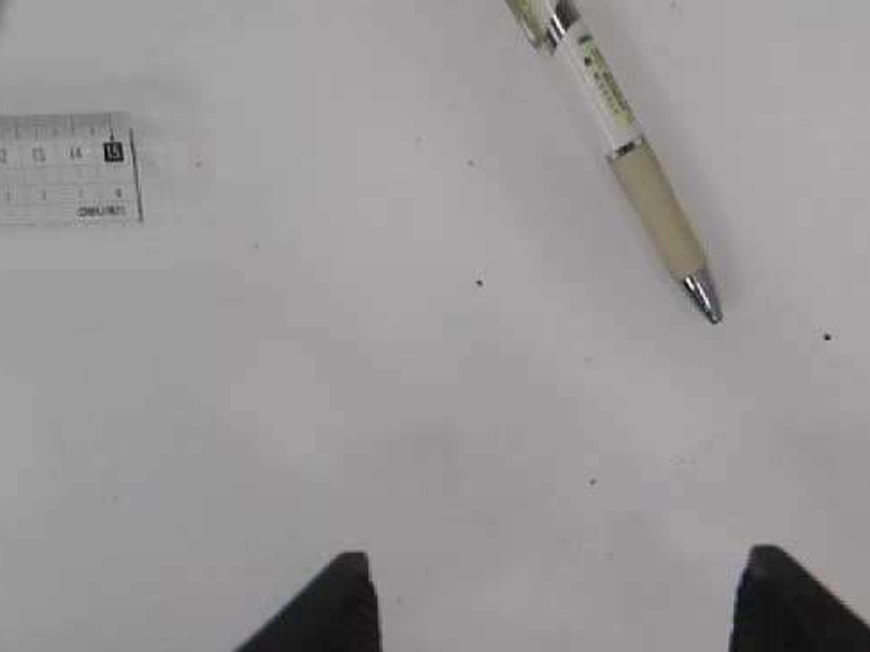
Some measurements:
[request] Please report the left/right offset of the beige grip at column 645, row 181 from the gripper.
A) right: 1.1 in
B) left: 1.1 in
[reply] A
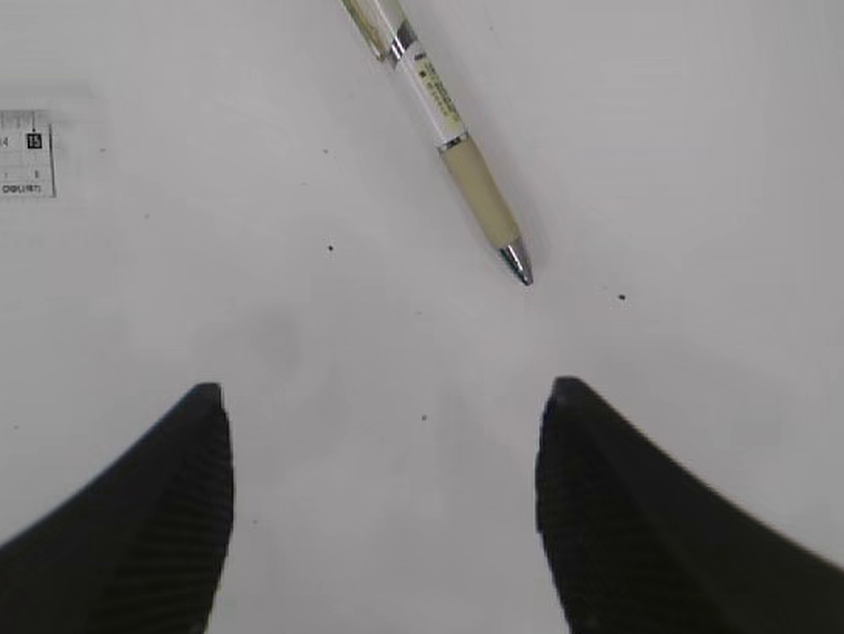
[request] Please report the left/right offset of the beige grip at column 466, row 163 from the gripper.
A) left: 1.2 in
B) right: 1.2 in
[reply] B
